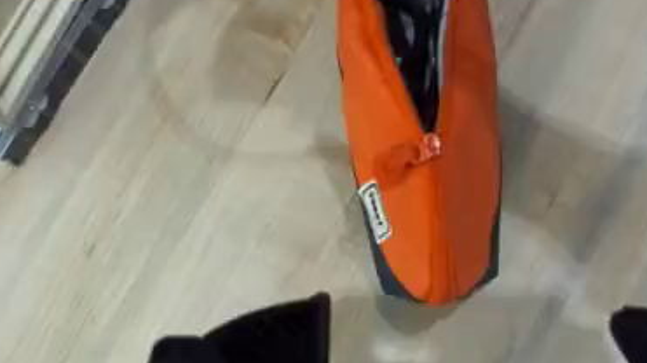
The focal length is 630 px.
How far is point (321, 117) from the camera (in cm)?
45.7
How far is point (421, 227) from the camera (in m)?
0.36
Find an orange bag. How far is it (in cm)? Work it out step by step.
Location: (417, 61)
Opposite edges: (347, 126), (495, 120)
Apparent span = sqrt((495 - 347)^2 + (126 - 120)^2) = 148 px
Real span ≈ 8.9 cm
Distance from the camera = focal length * real span / apparent span = 630 * 8.9 / 148 = 37.9 cm
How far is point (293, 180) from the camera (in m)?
0.45
